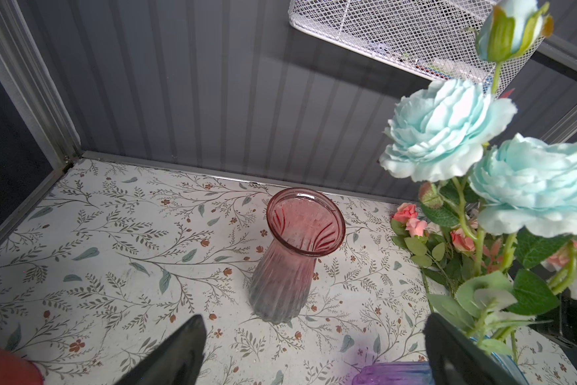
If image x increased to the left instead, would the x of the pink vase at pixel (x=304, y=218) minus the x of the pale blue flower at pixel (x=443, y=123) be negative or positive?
Positive

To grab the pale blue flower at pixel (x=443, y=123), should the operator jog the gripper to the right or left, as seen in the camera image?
Right

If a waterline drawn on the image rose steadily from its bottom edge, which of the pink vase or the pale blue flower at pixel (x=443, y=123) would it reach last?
The pale blue flower

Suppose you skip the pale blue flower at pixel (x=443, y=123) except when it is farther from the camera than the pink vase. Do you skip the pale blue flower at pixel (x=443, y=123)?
Yes

